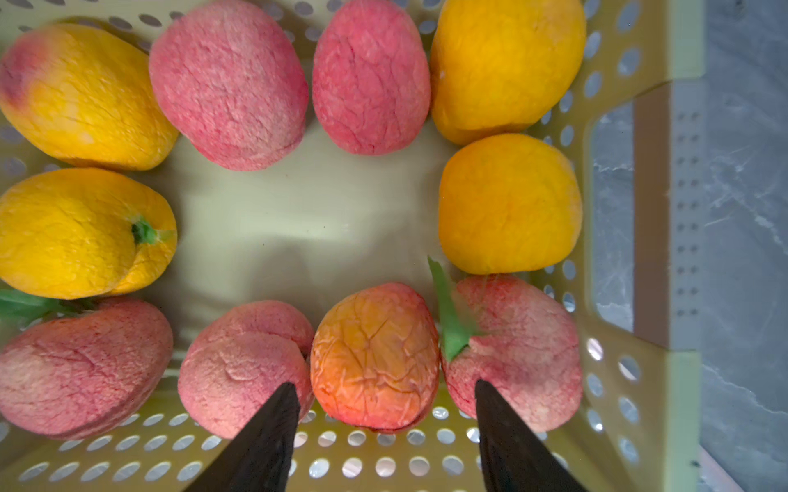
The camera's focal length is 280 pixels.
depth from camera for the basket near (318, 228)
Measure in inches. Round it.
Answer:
Estimated at 7 in.
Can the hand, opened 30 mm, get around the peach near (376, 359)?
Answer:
No.
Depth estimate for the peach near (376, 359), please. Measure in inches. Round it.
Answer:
Estimated at 5 in.
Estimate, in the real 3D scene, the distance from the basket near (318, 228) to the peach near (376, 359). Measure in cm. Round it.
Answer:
They're about 8 cm apart.
